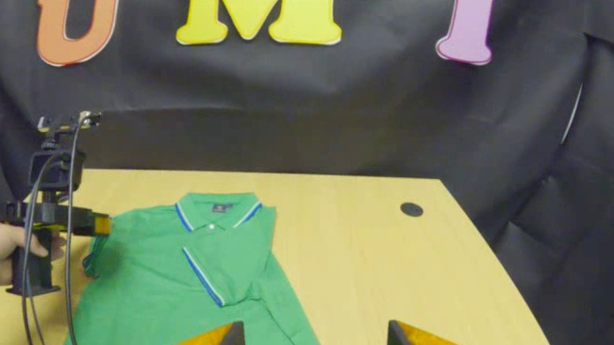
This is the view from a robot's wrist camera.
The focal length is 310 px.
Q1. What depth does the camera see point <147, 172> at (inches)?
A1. About 28.8 in

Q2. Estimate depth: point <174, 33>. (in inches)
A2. About 21.4 in

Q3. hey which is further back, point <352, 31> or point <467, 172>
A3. Point <467, 172>

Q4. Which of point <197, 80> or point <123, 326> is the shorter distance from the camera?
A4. Point <123, 326>

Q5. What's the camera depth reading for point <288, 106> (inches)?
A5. About 25.8 in

